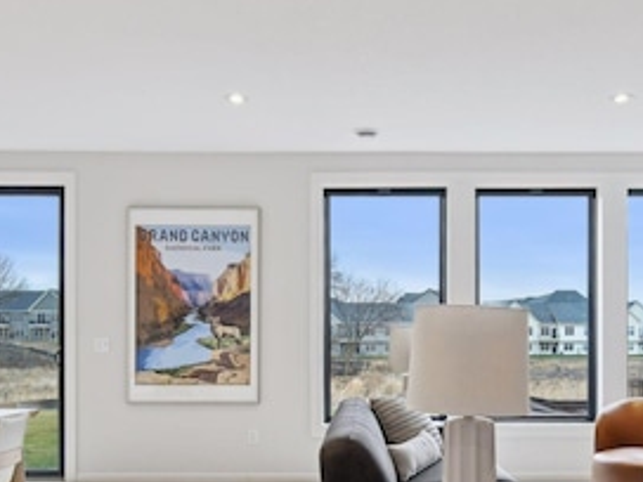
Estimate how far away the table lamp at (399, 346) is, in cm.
524.6
